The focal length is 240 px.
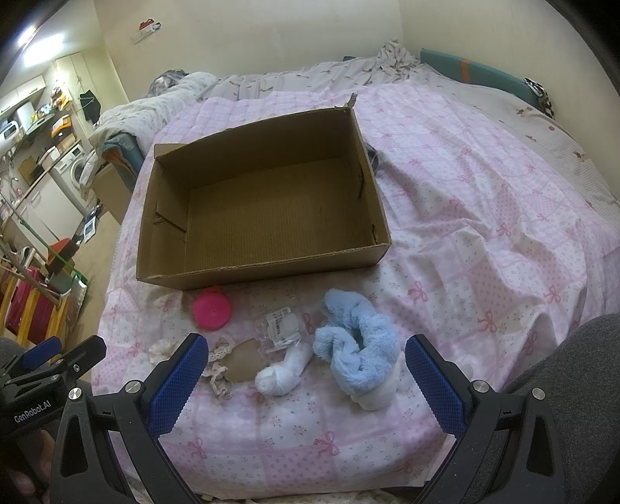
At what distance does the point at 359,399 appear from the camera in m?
0.178

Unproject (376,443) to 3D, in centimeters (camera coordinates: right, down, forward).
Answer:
(6.1, 15.5, 16.3)

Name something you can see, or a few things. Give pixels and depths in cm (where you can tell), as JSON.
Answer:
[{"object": "clear packet", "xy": [280, 328]}, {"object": "white sock", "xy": [282, 372], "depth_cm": 20.6}, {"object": "pink round toy", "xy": [212, 309], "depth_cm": 25.2}, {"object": "beige lace scrunchie", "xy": [220, 368]}, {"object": "fluffy blue scrunchie", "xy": [355, 349], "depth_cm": 18.5}, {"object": "empty cardboard box", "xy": [263, 209], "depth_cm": 33.2}]

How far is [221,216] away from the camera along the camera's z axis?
34.1cm

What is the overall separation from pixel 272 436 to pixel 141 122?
2.612ft

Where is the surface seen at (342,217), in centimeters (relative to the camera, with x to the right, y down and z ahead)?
(4.6, -6.8, 31.1)

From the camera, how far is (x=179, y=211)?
1.080 feet

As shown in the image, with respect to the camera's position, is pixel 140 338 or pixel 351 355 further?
pixel 140 338

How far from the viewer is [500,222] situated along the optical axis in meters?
0.260

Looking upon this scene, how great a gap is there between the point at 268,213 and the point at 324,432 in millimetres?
281

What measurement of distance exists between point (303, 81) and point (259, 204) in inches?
36.64

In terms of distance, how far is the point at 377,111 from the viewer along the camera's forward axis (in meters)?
0.558

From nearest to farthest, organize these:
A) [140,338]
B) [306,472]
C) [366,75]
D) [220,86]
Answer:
[306,472] < [140,338] < [220,86] < [366,75]

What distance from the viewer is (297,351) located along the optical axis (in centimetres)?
22.7

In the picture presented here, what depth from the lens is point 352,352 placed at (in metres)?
0.183

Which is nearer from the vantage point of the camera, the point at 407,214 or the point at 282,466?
the point at 282,466

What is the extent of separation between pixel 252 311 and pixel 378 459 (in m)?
0.209

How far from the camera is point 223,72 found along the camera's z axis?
1126 millimetres
